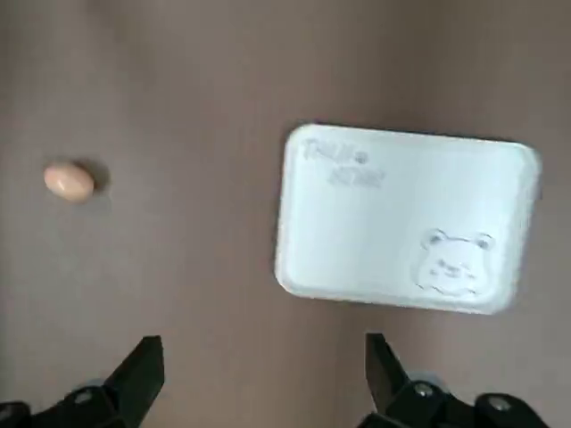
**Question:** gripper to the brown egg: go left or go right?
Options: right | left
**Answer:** left

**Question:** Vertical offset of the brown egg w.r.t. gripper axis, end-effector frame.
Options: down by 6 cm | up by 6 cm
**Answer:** up by 6 cm

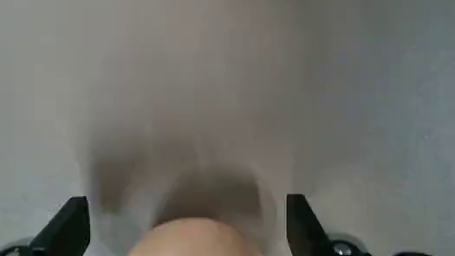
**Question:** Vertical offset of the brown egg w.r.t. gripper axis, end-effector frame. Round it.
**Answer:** Down by 1 cm

